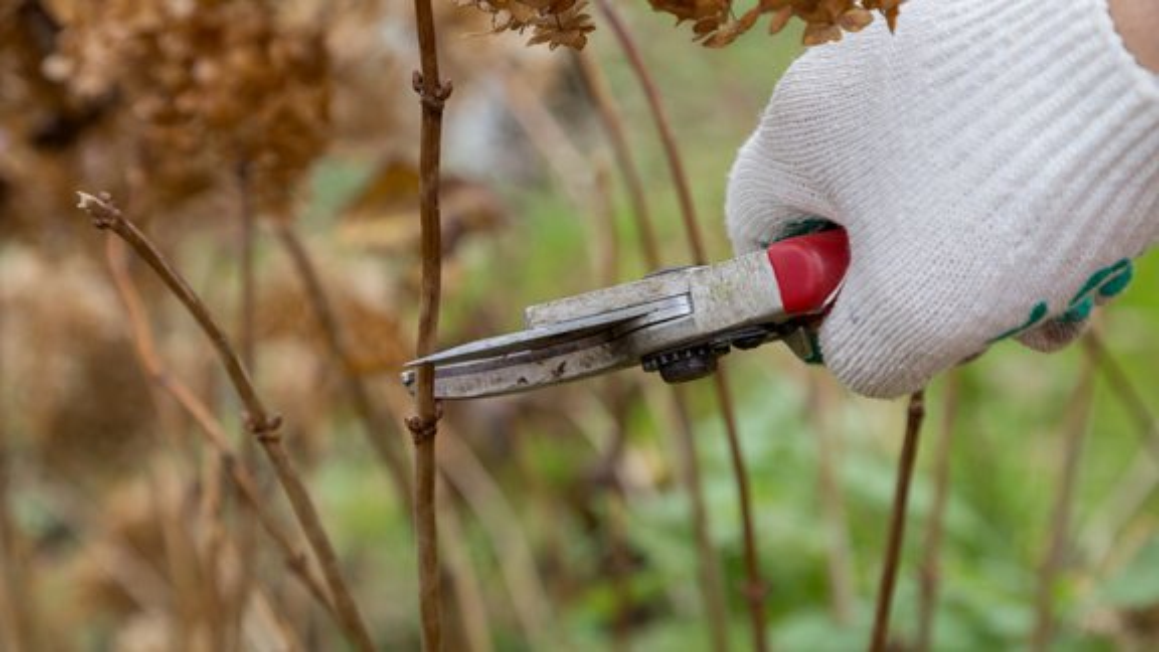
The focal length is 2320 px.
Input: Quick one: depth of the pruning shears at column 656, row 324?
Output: approx. 593 mm
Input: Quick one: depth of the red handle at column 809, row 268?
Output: approx. 615 mm
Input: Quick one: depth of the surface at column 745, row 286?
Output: approx. 599 mm
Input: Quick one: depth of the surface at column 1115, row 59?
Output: approx. 603 mm
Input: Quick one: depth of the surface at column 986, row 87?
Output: approx. 608 mm
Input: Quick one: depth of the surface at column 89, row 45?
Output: approx. 858 mm
